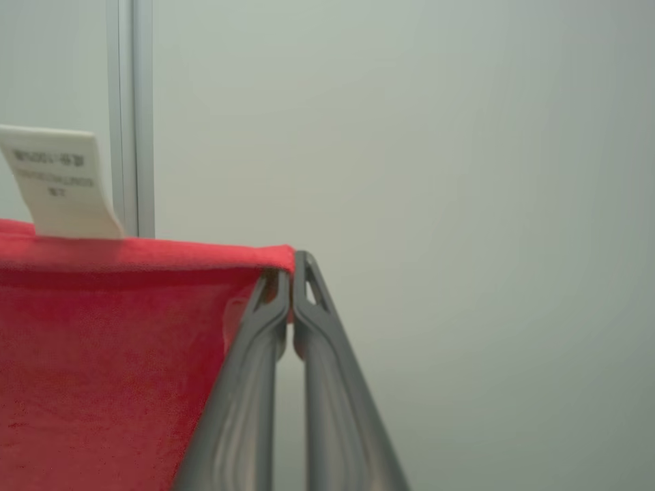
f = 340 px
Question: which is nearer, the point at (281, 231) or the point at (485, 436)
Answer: the point at (281, 231)

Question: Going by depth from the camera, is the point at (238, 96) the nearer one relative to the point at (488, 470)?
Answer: yes

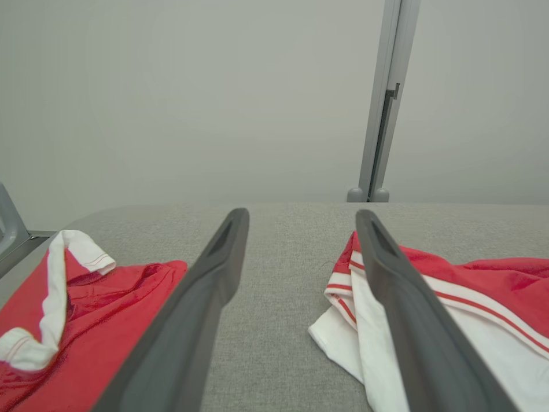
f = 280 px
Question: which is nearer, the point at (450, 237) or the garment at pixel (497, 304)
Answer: the garment at pixel (497, 304)

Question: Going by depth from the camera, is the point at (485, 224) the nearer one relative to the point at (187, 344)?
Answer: no

